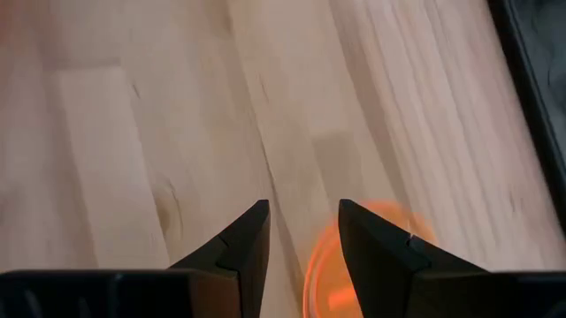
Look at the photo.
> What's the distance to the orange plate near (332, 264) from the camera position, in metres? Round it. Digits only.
0.25
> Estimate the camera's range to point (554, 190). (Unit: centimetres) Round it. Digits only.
40
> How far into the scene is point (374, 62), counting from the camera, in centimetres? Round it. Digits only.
31
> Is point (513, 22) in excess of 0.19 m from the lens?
yes
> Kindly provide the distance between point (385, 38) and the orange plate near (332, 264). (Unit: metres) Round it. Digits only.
0.26
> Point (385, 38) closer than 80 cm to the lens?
yes
